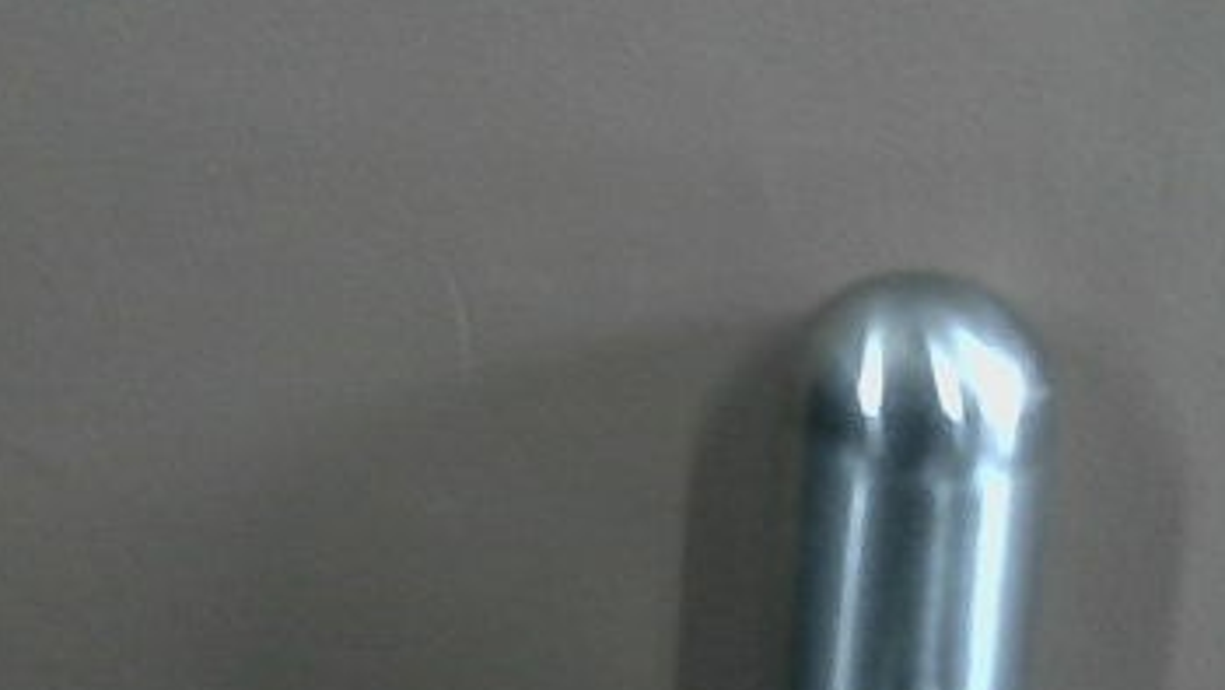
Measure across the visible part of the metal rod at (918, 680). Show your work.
Real span ≈ 2.2 cm
Edge pixels: (795, 674), (1012, 685)
Apparent span = √((1012 − 795)² + (685 − 674)²) = 217 px
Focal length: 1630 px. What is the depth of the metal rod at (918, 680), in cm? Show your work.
Distance from the camera = focal length × real span / apparent span = 1630 × 2.2 / 217 = 16.5 cm
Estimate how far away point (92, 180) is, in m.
0.166
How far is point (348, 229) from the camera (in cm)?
16.2
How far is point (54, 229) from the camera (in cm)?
16.8
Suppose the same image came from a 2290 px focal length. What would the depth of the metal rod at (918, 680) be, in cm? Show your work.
Distance from the camera = focal length × real span / apparent span = 2290 × 2.2 / 217 = 23.2 cm
